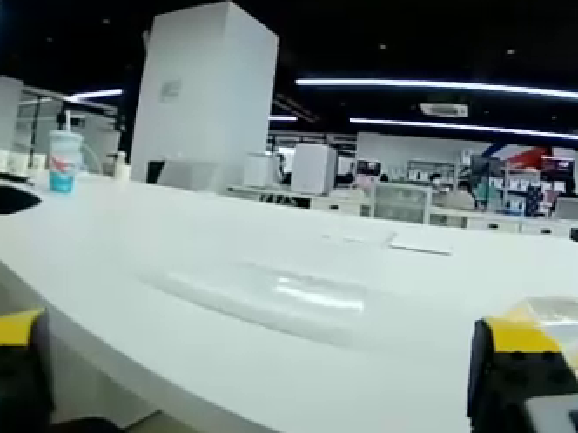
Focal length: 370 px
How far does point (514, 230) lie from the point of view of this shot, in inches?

~87.5 in

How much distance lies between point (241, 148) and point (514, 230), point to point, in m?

~2.522 m

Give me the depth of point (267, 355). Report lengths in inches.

~8.2 in

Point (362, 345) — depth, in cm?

~23.6 cm

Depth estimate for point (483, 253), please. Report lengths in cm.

~67.0 cm

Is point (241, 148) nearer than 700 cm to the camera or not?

yes

